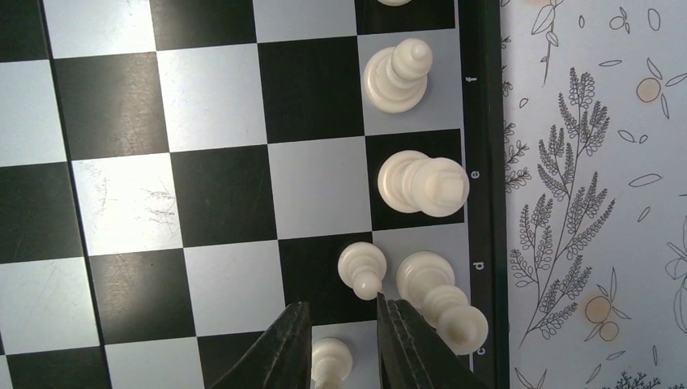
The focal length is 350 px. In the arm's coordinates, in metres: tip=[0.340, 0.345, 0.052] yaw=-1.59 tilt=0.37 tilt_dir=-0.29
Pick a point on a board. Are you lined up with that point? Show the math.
Board: at (198, 138)
Where the gripper would land: (346, 290)
Gap right in the image: about -0.047 m
Gap up in the image: about 0.052 m
Image right, in the arm's axes = (cos(yaw), sin(yaw)) = (cos(-1.59), sin(-1.59)) = (-0.019, -1.000)
Image up, in the arm's axes = (-sin(yaw), cos(yaw)) = (1.000, -0.019)
Move = gap right * image right + gap up * image up = -0.047 * (-0.019, -1.000) + 0.052 * (1.000, -0.019) = (0.053, 0.046) m
New position = tip + move = (0.340, 0.345) + (0.053, 0.046) = (0.393, 0.391) m
Length of the move = sqrt(0.053^2 + 0.046^2) = 0.070 m
Lined up (within 0.02 m)? 0.070 >= 0.02, so no
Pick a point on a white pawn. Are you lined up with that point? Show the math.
White pawn: at (397, 68)
Where the gripper would land: (346, 290)
Gap right in the image: about 0.011 m
Gap up in the image: about 0.065 m
Image right, in the arm's axes = (cos(yaw), sin(yaw)) = (cos(-1.59), sin(-1.59)) = (-0.019, -1.000)
Image up, in the arm's axes = (-sin(yaw), cos(yaw)) = (1.000, -0.019)
Move = gap right * image right + gap up * image up = 0.011 * (-0.019, -1.000) + 0.065 * (1.000, -0.019) = (0.065, -0.012) m
New position = tip + move = (0.340, 0.345) + (0.065, -0.012) = (0.405, 0.333) m
Length of the move = sqrt(0.065^2 + (-0.012)^2) = 0.066 m
Lined up (within 0.02 m)? 0.066 >= 0.02, so no
